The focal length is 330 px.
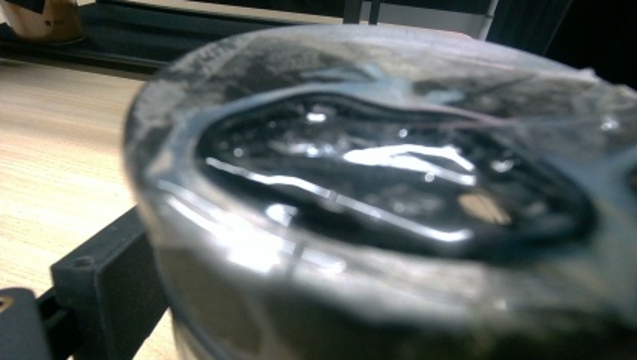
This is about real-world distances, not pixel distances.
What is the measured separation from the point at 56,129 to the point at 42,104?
48 mm

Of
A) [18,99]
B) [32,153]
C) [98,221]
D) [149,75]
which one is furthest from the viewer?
[149,75]

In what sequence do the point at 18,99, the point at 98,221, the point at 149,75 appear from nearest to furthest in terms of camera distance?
the point at 98,221
the point at 18,99
the point at 149,75

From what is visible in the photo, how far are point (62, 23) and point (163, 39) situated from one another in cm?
9.0

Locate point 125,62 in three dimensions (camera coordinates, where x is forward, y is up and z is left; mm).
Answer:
(312, 113, 185)

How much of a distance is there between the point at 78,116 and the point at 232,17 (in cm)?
27.6

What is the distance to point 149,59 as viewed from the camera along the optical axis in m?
0.312

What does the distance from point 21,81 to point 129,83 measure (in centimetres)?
8.9

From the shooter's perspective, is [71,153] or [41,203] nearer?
[41,203]

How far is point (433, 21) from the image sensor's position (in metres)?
1.767

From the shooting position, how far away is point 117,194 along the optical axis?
18.5 cm

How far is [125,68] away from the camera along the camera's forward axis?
0.320 m

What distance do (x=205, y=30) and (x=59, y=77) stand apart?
6.48 inches

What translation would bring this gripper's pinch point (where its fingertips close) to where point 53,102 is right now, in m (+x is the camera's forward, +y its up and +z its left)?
(0.150, 0.069, 0.223)

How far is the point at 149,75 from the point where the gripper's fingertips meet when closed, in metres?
0.282

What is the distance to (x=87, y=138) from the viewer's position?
0.743 ft

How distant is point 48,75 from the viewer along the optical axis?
301mm

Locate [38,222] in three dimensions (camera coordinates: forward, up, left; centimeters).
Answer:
(16.4, -2.2, 14.2)

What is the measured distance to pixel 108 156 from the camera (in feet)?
0.696

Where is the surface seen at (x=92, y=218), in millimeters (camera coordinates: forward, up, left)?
(170, -20, 118)

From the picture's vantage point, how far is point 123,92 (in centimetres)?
28.5

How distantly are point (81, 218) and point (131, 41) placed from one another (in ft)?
0.854

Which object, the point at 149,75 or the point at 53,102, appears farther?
the point at 149,75

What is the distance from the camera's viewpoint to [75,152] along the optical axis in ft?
0.699
